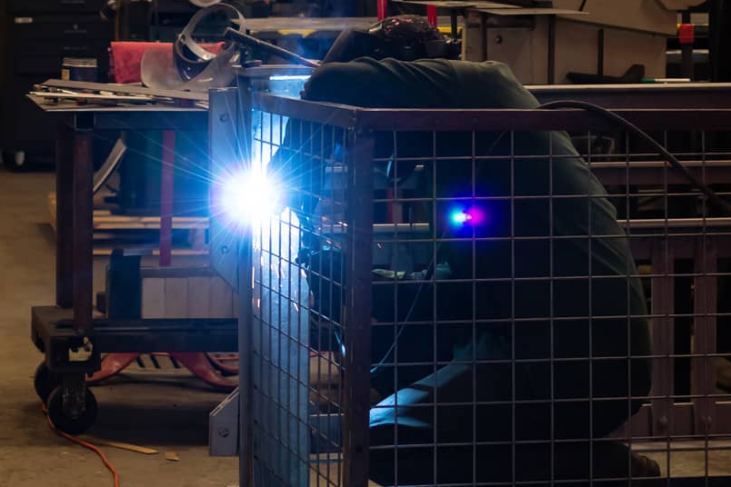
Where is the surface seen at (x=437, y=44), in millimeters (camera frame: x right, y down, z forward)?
(140, -384, 5095)

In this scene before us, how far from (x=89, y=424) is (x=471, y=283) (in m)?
2.70

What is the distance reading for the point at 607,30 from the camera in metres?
7.74

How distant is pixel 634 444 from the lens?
6.39m

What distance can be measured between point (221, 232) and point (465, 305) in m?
1.22

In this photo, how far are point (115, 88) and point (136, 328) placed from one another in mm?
725

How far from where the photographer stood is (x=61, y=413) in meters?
6.95

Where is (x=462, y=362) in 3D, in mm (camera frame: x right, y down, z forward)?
(158, 194, 4306)

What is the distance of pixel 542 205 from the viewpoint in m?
4.42

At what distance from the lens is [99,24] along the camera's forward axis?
1826 centimetres

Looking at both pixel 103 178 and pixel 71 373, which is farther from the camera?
pixel 103 178

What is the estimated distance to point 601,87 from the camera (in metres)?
6.32

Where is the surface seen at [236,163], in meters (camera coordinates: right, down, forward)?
(-0.27, -0.17, 5.51)

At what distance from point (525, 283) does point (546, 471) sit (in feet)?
1.13

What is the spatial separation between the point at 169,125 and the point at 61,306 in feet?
3.43

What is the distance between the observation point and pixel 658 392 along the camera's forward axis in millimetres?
6320

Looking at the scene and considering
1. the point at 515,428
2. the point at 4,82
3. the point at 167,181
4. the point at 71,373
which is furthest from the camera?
the point at 4,82

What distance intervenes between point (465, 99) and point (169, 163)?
5.25 m

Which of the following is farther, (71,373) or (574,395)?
(71,373)

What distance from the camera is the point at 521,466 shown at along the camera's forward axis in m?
4.47

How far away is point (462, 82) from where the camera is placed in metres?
4.61

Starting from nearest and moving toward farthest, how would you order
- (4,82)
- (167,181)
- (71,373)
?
(71,373), (167,181), (4,82)

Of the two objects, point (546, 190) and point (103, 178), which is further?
point (103, 178)
